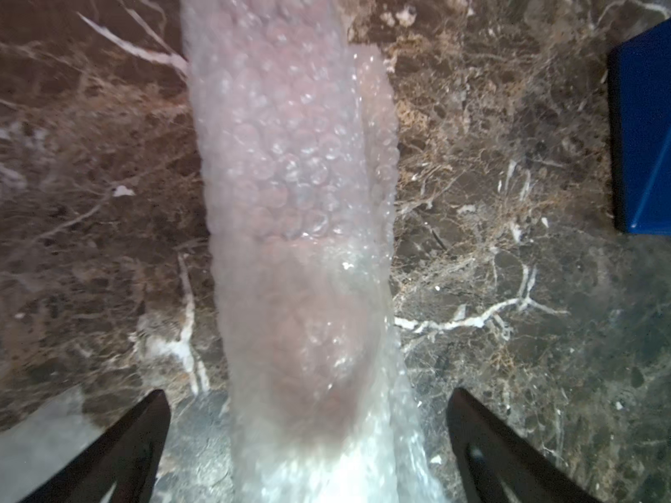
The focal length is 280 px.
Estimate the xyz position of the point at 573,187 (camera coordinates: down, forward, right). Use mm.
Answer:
(-48, 245, 189)

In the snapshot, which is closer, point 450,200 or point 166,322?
point 166,322

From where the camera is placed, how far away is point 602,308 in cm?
25.2

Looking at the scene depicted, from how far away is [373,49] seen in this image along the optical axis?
0.182 meters

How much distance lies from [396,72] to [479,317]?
16.5cm

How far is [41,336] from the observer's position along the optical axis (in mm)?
117

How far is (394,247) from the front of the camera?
18.4cm

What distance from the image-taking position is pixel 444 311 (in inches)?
7.76

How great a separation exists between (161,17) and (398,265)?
18.7 cm

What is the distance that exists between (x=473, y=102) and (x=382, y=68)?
0.243ft

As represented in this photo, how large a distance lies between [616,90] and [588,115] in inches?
1.20

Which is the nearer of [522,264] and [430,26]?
[430,26]

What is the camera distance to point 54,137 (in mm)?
120

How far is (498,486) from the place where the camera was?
85 millimetres

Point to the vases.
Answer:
[303, 340]

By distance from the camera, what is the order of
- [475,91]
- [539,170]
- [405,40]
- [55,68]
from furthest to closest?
1. [539,170]
2. [475,91]
3. [405,40]
4. [55,68]

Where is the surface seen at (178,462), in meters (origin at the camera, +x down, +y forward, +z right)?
(0.099, 0.136, -0.080)

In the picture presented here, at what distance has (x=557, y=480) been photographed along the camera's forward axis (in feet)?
0.215
